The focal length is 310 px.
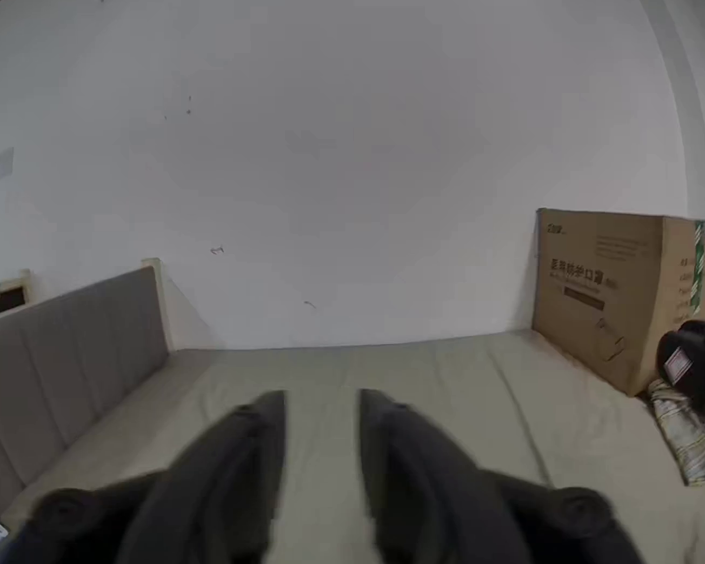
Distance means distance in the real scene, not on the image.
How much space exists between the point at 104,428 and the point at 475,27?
5.973 ft

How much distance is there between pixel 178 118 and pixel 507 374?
144.1cm

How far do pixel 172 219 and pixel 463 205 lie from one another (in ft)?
3.533

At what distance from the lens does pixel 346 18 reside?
86.8 centimetres

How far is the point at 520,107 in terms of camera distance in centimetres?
96.9

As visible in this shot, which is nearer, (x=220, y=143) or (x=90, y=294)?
(x=90, y=294)

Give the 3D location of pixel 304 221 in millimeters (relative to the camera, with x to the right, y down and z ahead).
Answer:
(-166, -208, 1039)

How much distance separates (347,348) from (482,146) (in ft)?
2.947

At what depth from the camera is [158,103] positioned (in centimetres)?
89.5

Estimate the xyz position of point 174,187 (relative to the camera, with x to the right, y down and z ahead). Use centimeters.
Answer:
(-65.4, -34.8, 97.7)

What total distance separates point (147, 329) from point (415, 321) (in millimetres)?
972

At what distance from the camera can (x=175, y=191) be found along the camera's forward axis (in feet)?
3.214

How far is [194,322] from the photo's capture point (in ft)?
3.567

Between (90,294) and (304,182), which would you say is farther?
(304,182)

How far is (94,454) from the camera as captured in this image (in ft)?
1.514

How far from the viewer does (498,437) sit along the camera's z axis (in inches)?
23.27

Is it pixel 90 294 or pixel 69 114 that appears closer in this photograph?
pixel 90 294

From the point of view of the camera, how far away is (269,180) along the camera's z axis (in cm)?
100.0

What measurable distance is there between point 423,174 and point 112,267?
128.7cm

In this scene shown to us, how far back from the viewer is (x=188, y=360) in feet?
3.256

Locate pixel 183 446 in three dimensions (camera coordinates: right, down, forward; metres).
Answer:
(-0.371, 0.380, 0.562)
